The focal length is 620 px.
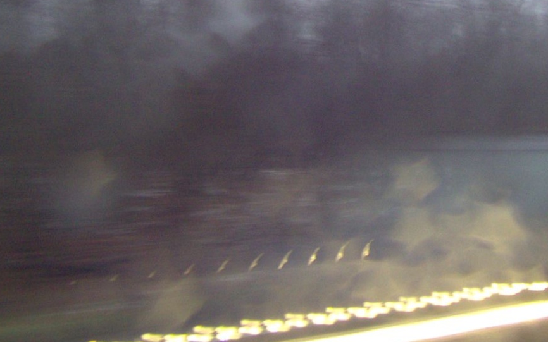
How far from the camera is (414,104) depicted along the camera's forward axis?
14.5m

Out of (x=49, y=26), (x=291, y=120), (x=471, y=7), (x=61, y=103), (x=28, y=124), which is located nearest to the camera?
(x=49, y=26)

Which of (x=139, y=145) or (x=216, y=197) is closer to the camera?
(x=139, y=145)

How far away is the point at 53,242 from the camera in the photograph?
12.3 meters

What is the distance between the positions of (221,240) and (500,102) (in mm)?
10300

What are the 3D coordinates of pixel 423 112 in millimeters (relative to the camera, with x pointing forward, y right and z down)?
(17941, 4408, -1642)

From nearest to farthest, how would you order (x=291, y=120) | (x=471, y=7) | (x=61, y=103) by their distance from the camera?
(x=61, y=103) < (x=291, y=120) < (x=471, y=7)

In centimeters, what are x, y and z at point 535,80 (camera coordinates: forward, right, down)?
(1900, 833, -275)

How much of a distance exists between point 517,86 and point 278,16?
934cm

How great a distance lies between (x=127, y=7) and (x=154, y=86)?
142 cm

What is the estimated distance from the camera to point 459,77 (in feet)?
65.2

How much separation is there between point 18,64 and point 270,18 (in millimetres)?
6845

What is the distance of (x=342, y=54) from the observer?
14.3m

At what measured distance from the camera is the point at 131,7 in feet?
35.1

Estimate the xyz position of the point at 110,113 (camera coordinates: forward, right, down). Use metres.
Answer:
(9.99, -2.53, -0.88)

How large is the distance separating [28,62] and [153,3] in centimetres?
432

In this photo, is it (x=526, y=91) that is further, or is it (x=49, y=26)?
(x=526, y=91)

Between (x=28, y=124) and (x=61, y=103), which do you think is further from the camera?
(x=61, y=103)

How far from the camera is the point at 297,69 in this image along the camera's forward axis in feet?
47.3

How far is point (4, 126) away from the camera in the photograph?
30.2 feet

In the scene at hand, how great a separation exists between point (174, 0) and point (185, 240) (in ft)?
22.8

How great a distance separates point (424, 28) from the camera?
21026 mm

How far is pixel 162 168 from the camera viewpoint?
14474mm
